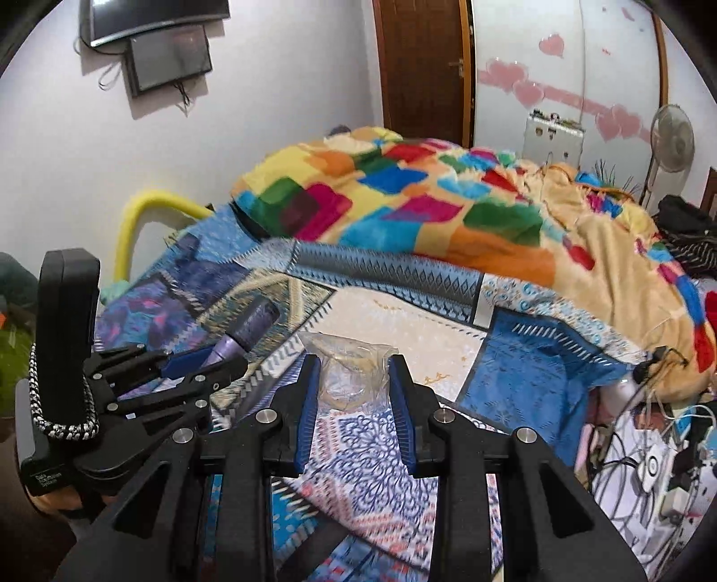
Give the pixel coordinates of a purple can. (251, 331)
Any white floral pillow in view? No.
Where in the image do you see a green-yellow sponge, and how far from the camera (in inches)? Not found.
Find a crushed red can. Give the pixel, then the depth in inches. No crushed red can visible.
